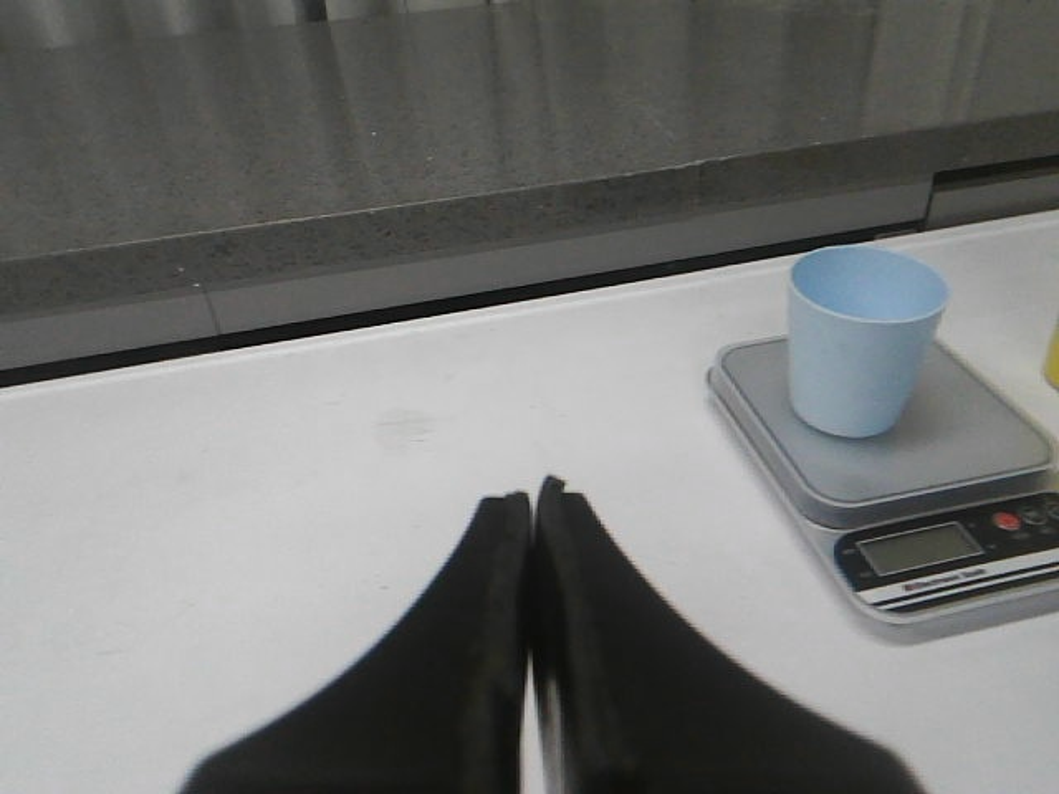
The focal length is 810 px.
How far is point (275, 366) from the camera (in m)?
0.590
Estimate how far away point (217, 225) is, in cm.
56.4
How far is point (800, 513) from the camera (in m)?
0.424
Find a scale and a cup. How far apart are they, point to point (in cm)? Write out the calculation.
Scale: at (929, 516), depth ~ 41.3 cm
Cup: at (866, 379), depth ~ 41.4 cm
Difference in the image plane ~ 7.6 cm
Depth difference = 41.4 - 41.3 = 0.1 cm
Straight-line distance = sqrt(difference in the image plane**2 + depth difference**2) = sqrt(7.6**2 + 0.1**2) = 7.6 cm
